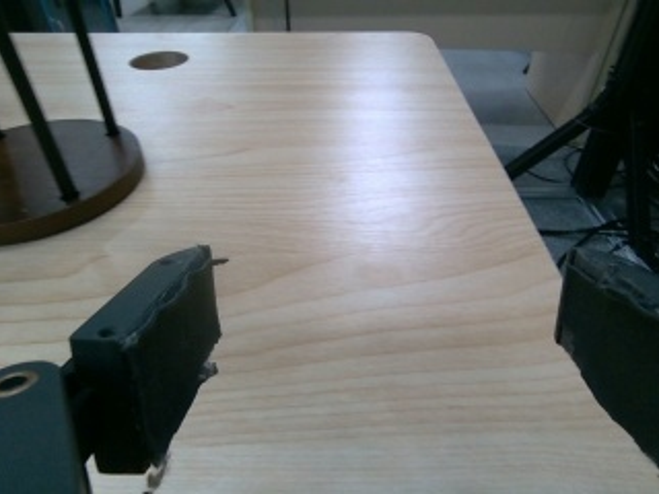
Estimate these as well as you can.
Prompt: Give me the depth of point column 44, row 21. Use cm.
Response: The camera's distance to point column 44, row 21 comes out to 136.8cm.

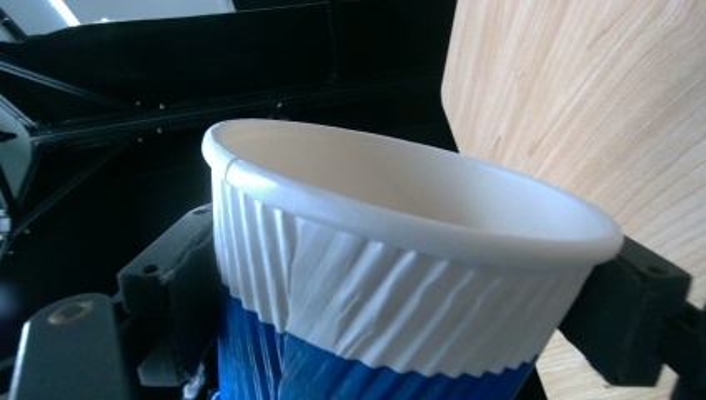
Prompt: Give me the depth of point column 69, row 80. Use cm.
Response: The camera's distance to point column 69, row 80 comes out to 125.0cm.

